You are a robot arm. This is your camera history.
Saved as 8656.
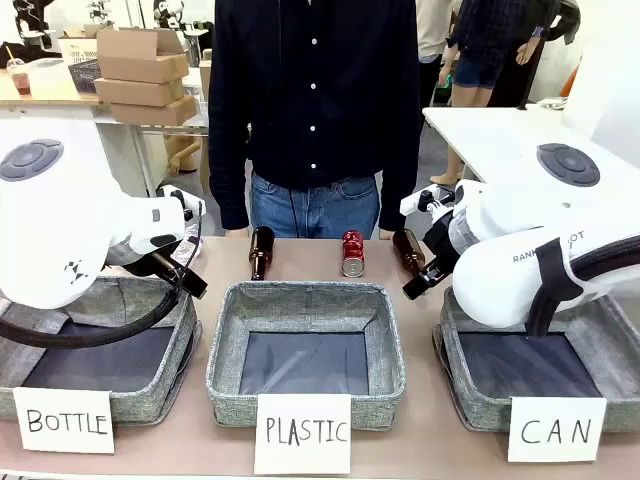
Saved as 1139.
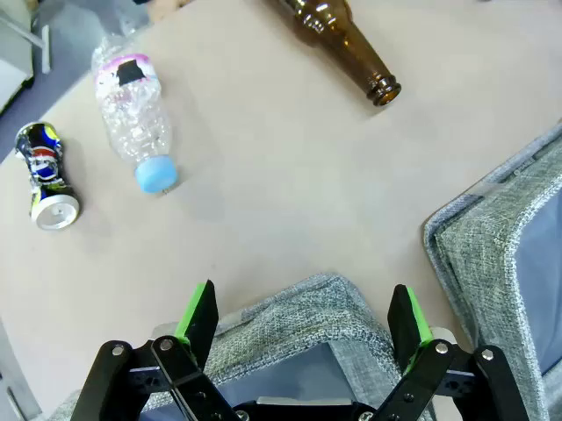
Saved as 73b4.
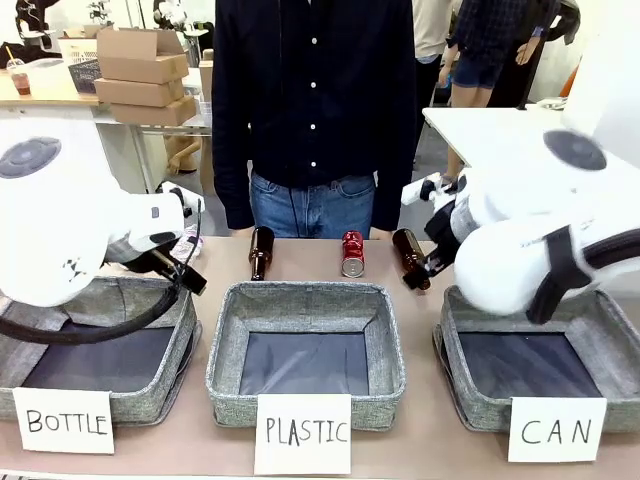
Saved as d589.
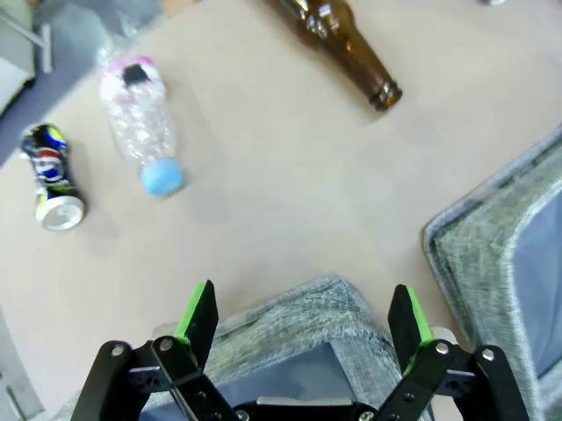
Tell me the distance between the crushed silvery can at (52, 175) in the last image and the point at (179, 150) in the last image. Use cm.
13.5 cm
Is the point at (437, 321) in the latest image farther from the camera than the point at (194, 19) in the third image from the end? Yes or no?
No
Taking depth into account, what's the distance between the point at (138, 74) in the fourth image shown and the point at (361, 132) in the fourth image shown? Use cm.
19.5 cm
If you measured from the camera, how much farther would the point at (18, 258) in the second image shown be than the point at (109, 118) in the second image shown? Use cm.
6.1 cm
